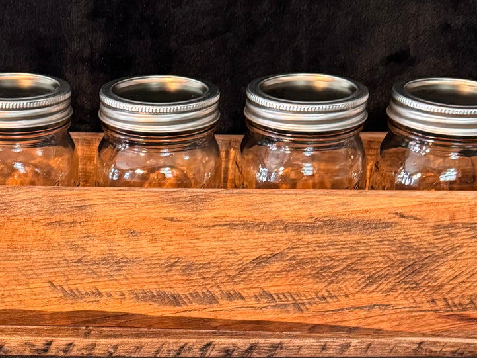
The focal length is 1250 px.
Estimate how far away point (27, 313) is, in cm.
74.2
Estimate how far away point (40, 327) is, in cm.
75.0
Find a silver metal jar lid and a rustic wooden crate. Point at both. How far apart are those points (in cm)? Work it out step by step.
Silver metal jar lid: pixel (306, 102), depth ≈ 72.3 cm
Rustic wooden crate: pixel (155, 267), depth ≈ 72.2 cm
Gap in the image plane ≈ 12.8 cm
Depth gap = 72.3 - 72.2 = 0.1 cm
Straight-line distance = √(gap in the image plane² + depth gap²) = √(12.8² + 0.1²) = 12.8 cm
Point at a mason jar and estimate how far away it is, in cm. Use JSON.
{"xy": [446, 135], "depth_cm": 73.5}
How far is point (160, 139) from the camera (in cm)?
73.6
